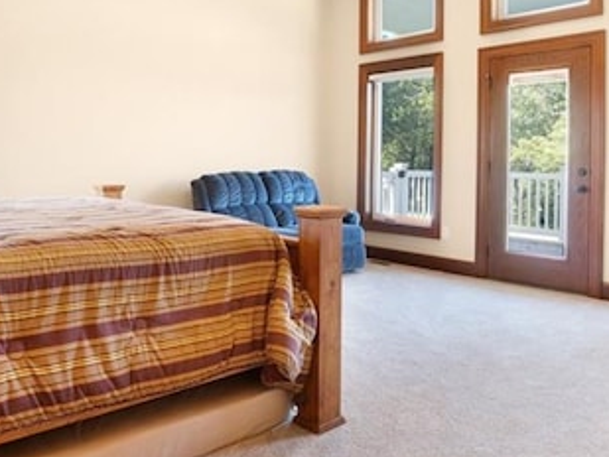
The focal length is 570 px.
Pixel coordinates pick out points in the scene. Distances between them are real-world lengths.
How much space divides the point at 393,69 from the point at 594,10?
2030 mm

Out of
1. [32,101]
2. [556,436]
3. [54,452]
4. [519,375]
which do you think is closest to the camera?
[54,452]

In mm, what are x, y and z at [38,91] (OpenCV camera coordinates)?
(-2031, -1061, 4331)

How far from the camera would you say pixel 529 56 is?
474 cm

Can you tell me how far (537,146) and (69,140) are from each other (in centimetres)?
393

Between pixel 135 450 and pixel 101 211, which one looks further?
pixel 101 211

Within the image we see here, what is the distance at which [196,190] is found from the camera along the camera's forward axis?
5156 millimetres

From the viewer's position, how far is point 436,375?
2.97m

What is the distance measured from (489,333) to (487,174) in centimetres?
193

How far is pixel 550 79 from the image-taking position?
4.71m

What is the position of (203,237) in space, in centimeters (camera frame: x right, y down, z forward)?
(-36, 2, 211)

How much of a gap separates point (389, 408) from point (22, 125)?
3388 millimetres

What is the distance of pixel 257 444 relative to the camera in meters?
2.27

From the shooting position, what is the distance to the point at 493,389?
2795 millimetres

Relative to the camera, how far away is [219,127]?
5.52 m

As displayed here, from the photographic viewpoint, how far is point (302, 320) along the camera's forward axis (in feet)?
7.26

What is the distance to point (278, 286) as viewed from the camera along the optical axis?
221 cm

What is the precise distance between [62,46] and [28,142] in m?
0.81

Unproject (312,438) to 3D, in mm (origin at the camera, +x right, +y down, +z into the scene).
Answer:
(34, 791, 2319)

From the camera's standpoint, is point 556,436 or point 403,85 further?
point 403,85

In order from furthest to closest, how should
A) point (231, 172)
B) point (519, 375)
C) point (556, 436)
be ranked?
point (231, 172) → point (519, 375) → point (556, 436)

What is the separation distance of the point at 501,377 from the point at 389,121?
369 centimetres

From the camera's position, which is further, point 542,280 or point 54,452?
point 542,280
